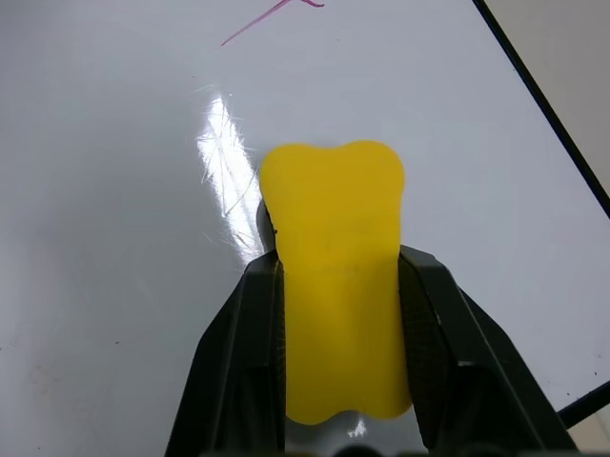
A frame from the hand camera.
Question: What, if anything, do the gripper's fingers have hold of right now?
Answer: They are holding a yellow block with wavy ends that looks like an eraser or sponge.

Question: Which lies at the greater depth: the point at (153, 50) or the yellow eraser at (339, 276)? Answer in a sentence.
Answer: The farther one is the point at (153, 50).

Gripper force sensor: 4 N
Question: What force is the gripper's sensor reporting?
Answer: 4 N

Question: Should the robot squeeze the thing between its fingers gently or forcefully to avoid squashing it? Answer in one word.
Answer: Gently

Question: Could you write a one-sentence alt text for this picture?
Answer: Black gripper fingers hold a yellow, wavy-ended block over a shiny white surface with a pink mark near the top.

